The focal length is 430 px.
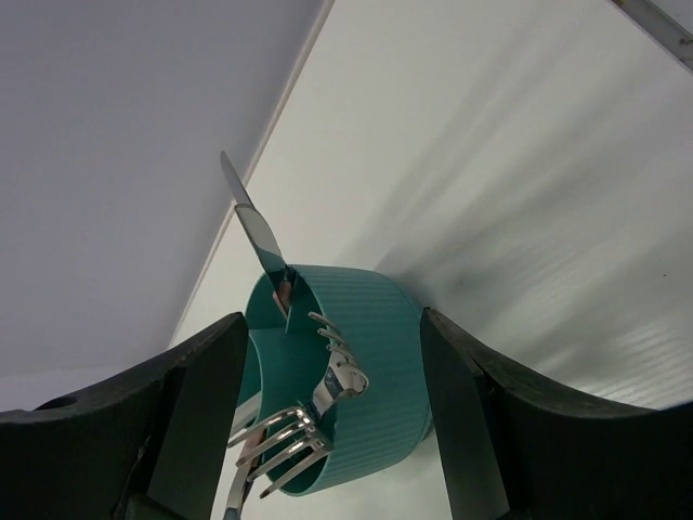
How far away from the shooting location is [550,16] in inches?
9.20

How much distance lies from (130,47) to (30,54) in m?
0.095

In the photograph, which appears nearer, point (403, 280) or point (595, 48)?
point (595, 48)

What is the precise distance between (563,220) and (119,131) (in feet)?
1.752

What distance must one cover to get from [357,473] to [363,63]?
33.5cm

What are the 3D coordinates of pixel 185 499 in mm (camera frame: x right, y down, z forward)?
(-36, 52, 93)

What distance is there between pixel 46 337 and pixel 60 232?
1.229ft

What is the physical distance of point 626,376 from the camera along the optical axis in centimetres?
19.3

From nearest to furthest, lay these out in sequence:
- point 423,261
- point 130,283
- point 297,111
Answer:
point 423,261 < point 297,111 < point 130,283

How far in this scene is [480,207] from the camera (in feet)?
0.879

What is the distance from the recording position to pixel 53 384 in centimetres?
96.1

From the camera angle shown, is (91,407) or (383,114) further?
(383,114)

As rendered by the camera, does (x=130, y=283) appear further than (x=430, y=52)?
Yes

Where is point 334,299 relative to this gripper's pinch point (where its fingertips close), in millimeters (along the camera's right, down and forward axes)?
(-3, 2, 102)

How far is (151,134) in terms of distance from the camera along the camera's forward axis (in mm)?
557

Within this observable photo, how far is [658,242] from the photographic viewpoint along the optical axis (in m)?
0.185

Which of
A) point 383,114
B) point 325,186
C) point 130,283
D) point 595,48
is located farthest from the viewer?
point 130,283

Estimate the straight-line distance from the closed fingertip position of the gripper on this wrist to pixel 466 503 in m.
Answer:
0.072

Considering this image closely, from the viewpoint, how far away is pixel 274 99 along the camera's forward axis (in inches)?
22.07

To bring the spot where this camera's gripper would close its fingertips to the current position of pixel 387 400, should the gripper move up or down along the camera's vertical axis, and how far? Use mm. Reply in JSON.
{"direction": "down", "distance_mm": 59}

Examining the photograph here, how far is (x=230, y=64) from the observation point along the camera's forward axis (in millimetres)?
504

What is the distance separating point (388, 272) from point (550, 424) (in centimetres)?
28.6

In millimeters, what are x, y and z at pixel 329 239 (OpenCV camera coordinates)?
(-18, -23, 418)

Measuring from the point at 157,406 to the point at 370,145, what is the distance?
322 millimetres

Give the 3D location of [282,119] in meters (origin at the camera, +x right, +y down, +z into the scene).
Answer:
(-0.083, -0.180, 0.535)

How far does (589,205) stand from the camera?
0.691 ft

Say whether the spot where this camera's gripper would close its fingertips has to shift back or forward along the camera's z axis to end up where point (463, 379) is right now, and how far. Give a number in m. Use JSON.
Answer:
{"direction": "back", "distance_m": 0.054}
